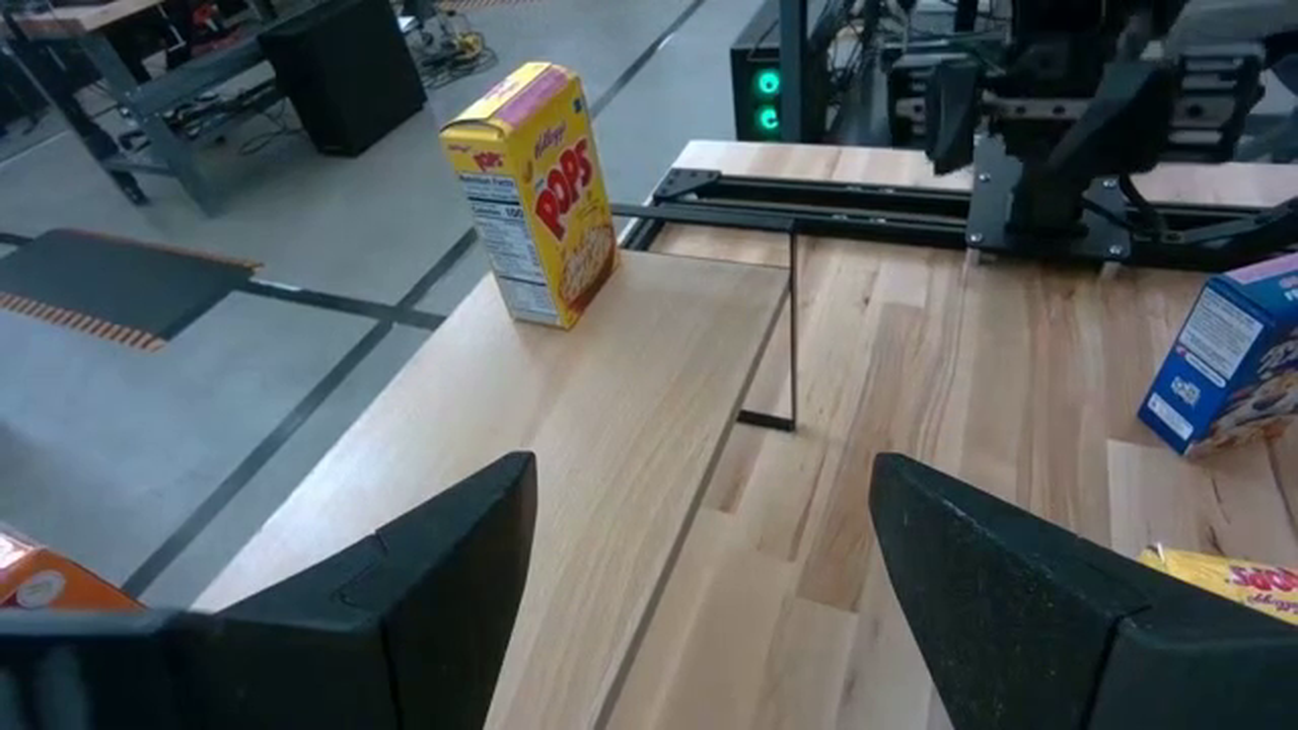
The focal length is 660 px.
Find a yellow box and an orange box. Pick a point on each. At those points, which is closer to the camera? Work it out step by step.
Yellow box: at (520, 138), depth ≈ 31.3 cm
Orange box: at (47, 580), depth ≈ 17.1 cm
Compare the depths: 17.1 < 31.3
Closer to the camera: orange box
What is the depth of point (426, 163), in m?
2.958
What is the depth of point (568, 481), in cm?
30.6
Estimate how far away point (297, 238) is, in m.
2.638
